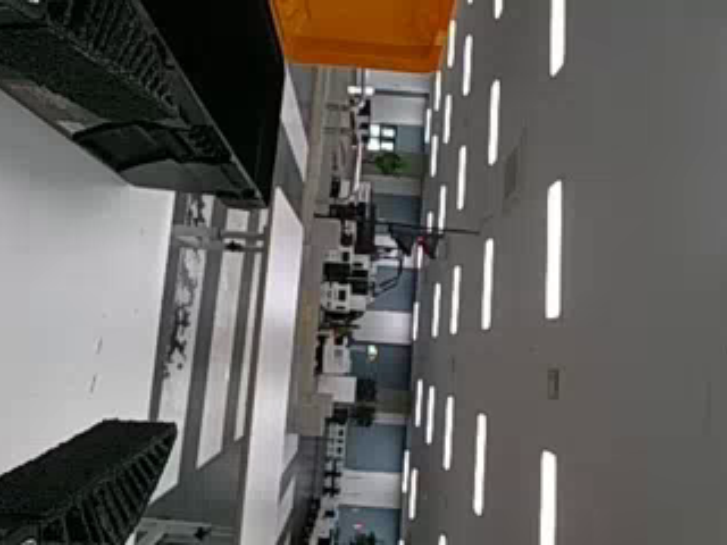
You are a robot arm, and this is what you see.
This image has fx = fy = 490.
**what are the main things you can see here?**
black ridged gripper fingers, white tabletop, orange object, black object, ceiling lights, a plant, cluttered desks

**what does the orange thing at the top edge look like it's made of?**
plastic, by the look of it

**Estimate how far the surface at 335,453 lies from the surface at 351,464 in the physical scene. Answer in m.**
I'd say 0.54 metres.

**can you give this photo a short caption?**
sideways view of a large office-like room

